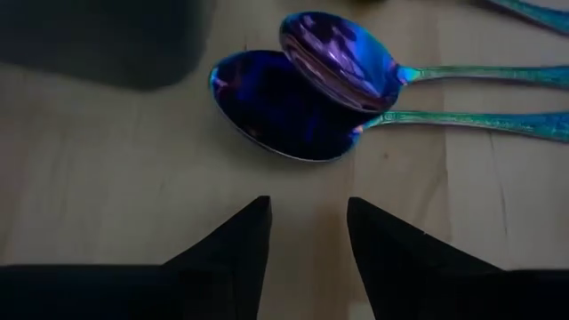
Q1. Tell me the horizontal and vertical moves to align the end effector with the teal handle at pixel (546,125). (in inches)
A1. 4.8 to the right, then 0.9 up

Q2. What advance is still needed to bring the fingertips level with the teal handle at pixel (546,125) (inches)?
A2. 1.8

